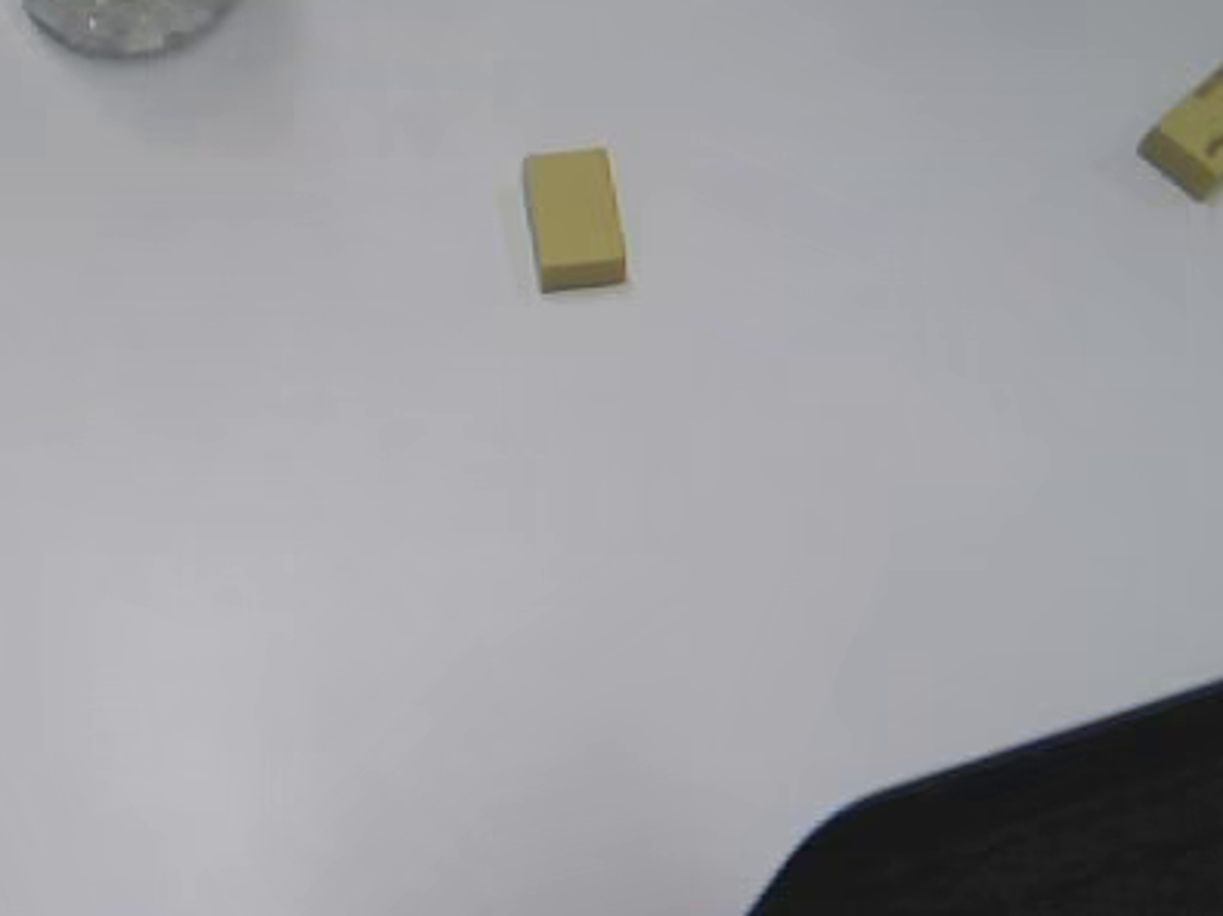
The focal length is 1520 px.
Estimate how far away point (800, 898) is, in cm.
105.3
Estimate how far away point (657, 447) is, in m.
0.362
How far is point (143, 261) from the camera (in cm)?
37.6
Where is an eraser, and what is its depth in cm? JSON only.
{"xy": [577, 215], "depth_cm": 37.1}
